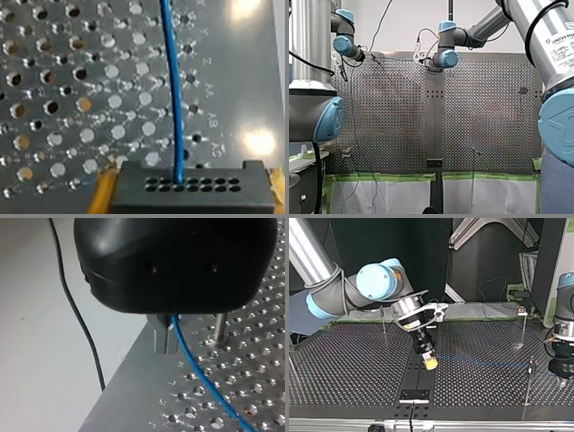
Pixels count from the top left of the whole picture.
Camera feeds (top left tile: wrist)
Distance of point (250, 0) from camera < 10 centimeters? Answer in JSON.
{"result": false}
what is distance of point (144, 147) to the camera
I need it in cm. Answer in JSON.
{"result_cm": 28.9}
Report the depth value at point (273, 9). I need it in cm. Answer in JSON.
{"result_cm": 31.0}
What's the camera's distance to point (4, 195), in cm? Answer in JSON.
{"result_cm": 28.4}
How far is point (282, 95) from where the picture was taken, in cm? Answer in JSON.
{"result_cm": 31.4}
